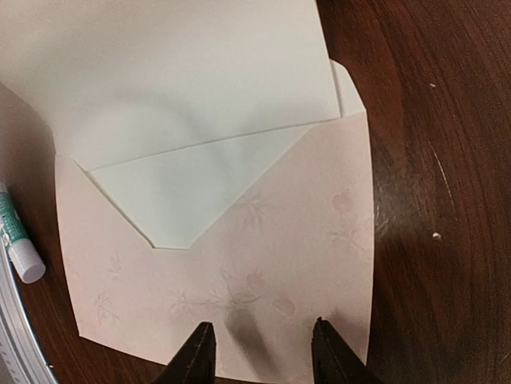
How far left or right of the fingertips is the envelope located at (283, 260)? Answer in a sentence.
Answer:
The left/right displacement of the envelope located at (283, 260) relative to the tool tip is 0.007 metres to the right.
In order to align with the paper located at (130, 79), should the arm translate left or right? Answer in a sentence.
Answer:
The paper located at (130, 79) is positioned to the gripper's left.
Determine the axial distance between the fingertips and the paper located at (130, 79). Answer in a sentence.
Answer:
Looking down the gripper's axis, the fingertips are behind the paper located at (130, 79) by 0.064 metres.
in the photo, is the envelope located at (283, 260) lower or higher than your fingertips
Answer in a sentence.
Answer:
In the photo, the envelope located at (283, 260) appears higher than the fingertips.
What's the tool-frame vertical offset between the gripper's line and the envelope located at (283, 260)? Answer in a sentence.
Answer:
In the eye-in-hand camera, the up/down gap between the gripper's aim and the envelope located at (283, 260) is 0.025 metres up.
